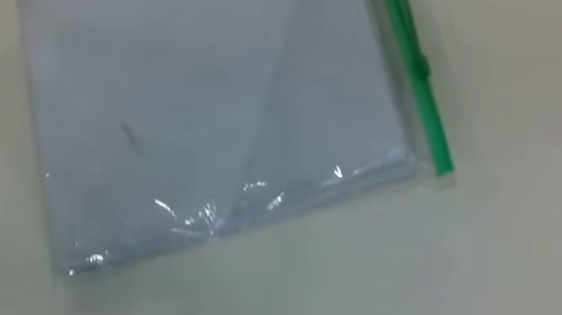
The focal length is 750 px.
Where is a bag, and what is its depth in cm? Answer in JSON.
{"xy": [205, 93], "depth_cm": 44.9}
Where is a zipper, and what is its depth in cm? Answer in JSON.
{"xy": [413, 68], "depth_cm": 41.1}
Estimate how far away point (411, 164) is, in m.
0.406
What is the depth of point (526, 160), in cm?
39.0
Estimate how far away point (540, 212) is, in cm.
38.3
